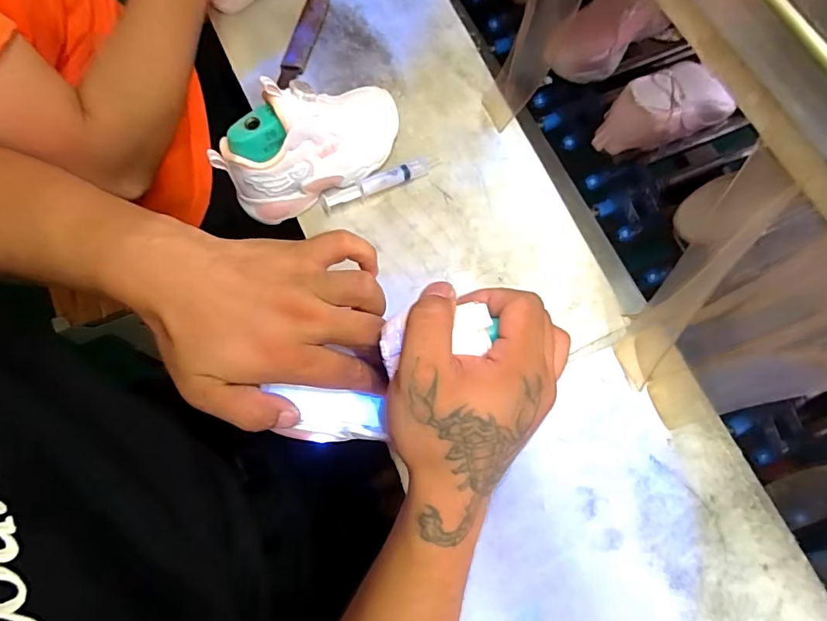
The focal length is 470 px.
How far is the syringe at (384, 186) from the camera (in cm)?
51.0
